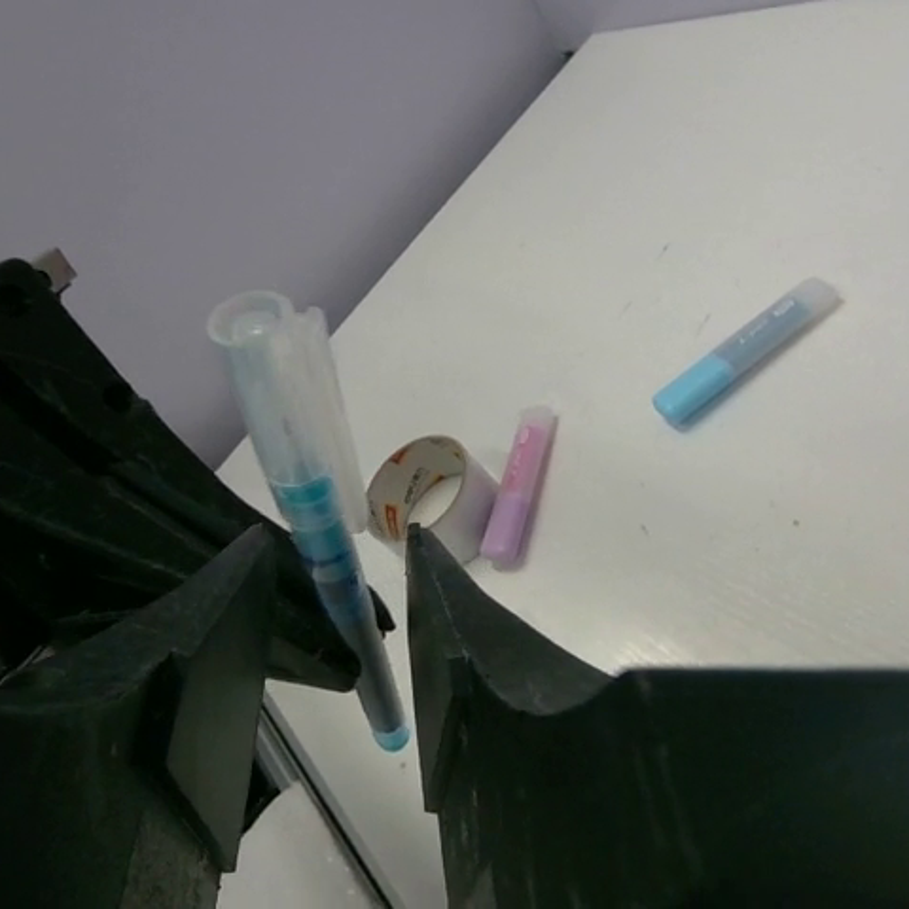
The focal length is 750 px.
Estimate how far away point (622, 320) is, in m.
0.527
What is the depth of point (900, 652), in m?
0.312
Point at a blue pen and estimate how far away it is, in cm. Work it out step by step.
Location: (811, 302)
Edge pixels: (663, 415), (829, 286)
Span in pixels = √((829 − 663)² + (415 − 286)²) = 210 px
Real span ≈ 12.0 cm
Distance from the camera = focal length × real span / span in pixels = 750 × 12.0 / 210 = 42.9 cm
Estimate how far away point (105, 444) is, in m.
0.169
